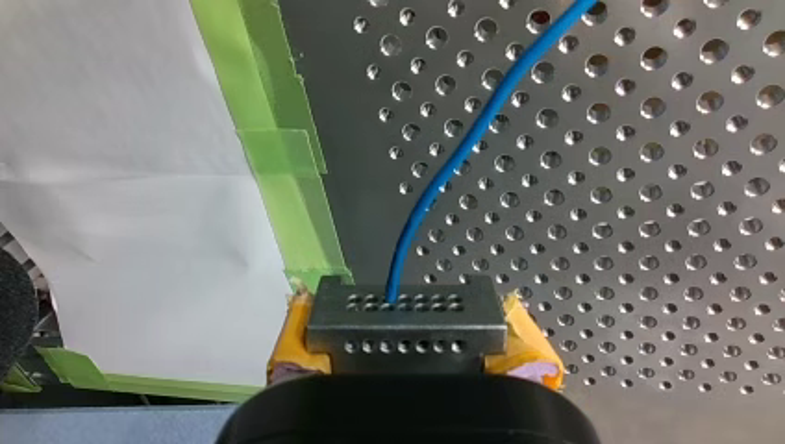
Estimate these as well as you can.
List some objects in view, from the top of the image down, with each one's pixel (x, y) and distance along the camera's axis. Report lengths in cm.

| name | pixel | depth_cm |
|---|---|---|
| green tape | [265, 97] | 26.9 |
| white paper sheet | [124, 176] | 34.1 |
| black round object | [19, 311] | 43.3 |
| green tape | [73, 369] | 51.9 |
| black round object | [323, 409] | 10.1 |

